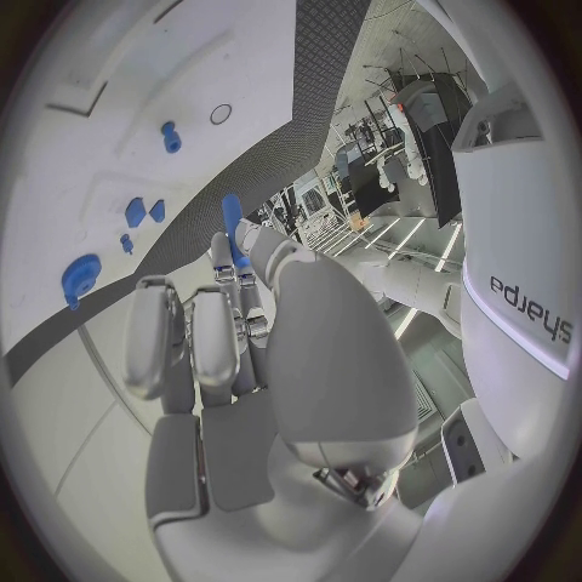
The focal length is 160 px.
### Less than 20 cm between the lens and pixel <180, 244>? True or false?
False.

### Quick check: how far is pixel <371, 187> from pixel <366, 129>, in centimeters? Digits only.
79.7

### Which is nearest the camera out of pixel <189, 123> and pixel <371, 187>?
pixel <189, 123>

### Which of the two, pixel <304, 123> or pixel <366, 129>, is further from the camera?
pixel <366, 129>

